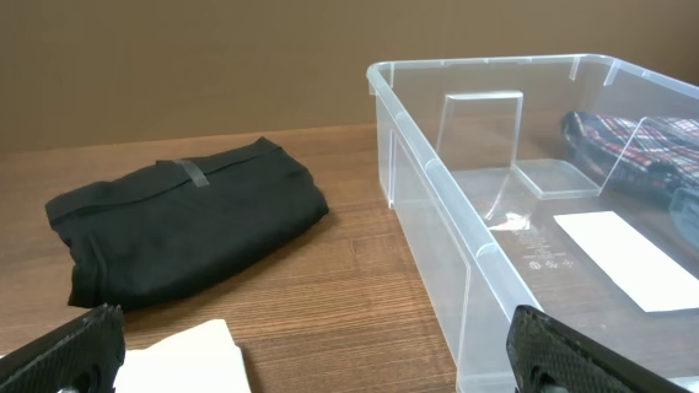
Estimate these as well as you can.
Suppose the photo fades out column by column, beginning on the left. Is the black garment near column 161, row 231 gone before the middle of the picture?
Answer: Yes.
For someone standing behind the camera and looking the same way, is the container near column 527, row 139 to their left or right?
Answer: Right.
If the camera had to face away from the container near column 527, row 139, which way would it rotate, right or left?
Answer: Left.
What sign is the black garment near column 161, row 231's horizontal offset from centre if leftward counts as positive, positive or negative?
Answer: Positive.
